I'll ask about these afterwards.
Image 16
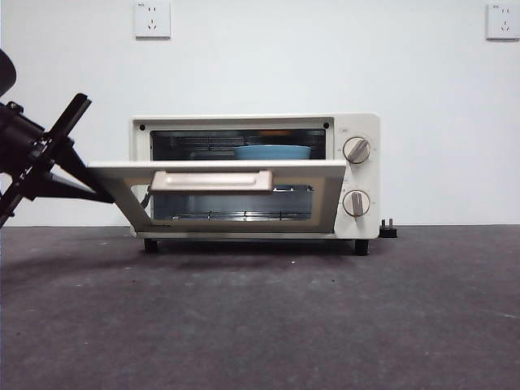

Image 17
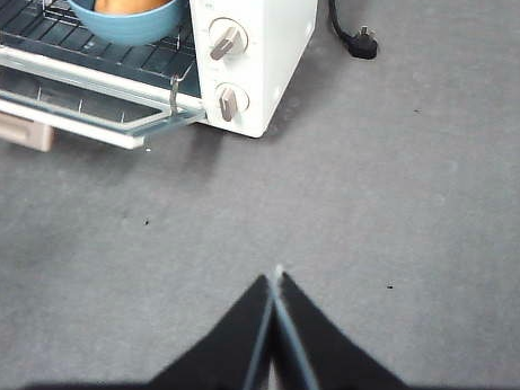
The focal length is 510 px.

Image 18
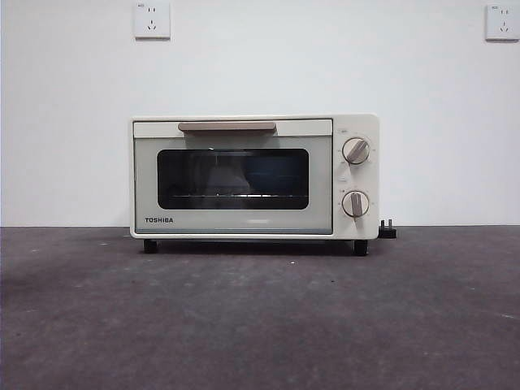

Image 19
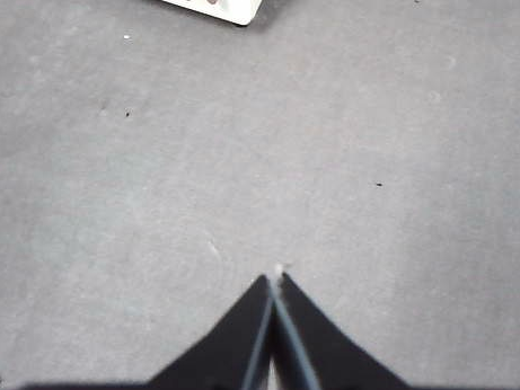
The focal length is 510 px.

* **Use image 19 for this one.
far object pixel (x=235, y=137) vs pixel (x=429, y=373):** Pixel (x=235, y=137).
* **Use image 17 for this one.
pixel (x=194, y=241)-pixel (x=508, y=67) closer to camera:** Pixel (x=194, y=241).
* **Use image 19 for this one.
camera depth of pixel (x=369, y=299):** 42.3 cm.
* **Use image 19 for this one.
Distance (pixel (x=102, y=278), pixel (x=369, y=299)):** 22.1 cm.
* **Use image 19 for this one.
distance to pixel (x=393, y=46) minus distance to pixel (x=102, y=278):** 12.0 cm.
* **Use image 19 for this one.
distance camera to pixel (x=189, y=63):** 51.9 cm.
